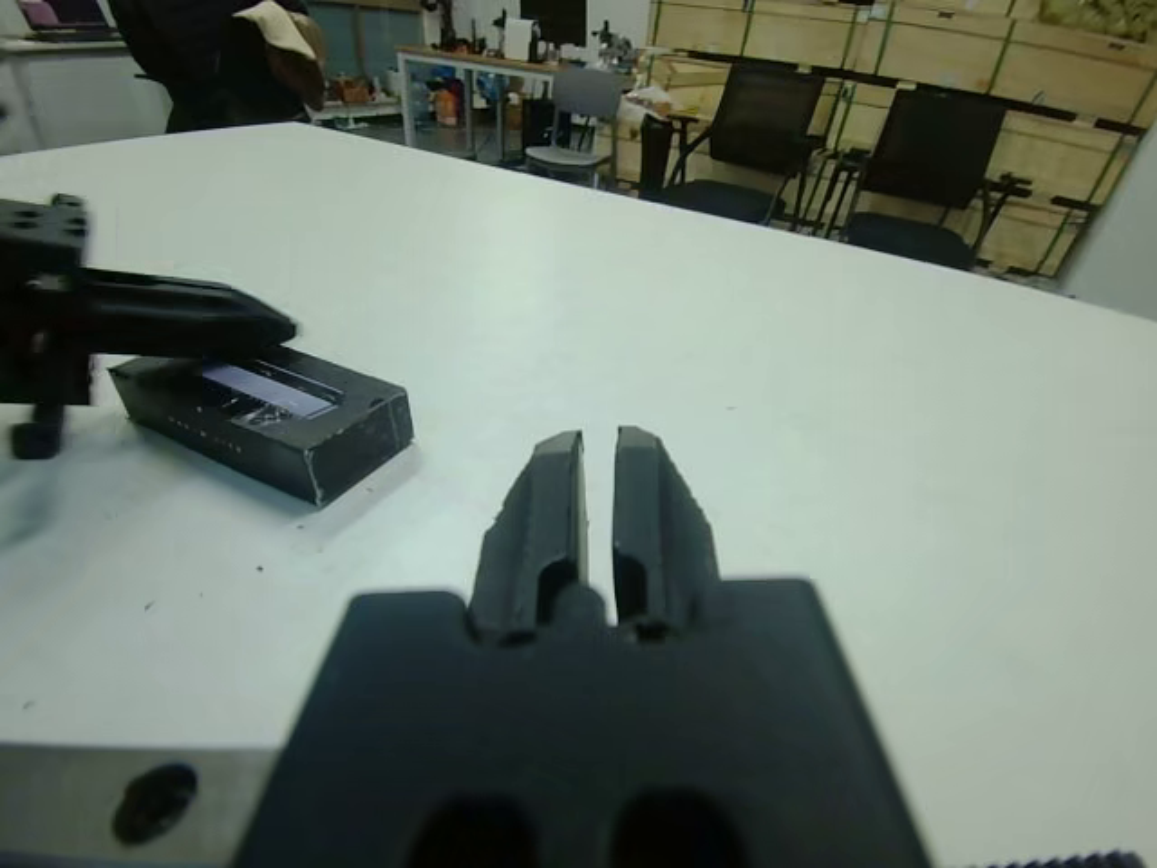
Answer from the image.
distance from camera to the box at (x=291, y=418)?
The box at (x=291, y=418) appears at a camera distance of 20 centimeters.
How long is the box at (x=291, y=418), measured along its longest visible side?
The overall length of the box at (x=291, y=418) works out to 12 centimeters.
